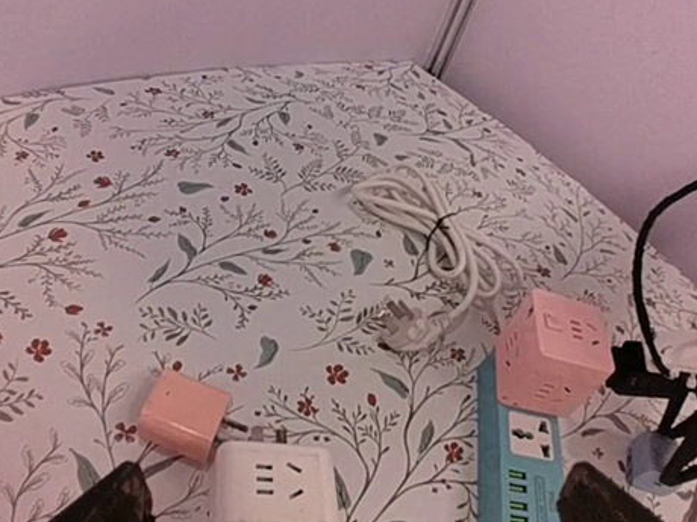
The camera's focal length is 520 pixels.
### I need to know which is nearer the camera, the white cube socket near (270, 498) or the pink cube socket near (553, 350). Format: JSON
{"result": "white cube socket"}

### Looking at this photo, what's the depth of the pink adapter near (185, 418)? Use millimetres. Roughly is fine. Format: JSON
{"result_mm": 262}

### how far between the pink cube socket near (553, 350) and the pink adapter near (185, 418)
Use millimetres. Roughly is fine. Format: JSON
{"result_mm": 218}

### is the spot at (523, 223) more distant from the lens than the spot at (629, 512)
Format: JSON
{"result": true}

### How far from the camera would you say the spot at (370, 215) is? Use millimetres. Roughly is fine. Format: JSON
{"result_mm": 491}

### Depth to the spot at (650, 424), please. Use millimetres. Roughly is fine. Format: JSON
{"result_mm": 399}

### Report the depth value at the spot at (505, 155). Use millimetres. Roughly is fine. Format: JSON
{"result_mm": 698}

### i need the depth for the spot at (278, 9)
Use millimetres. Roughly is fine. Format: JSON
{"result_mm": 613}

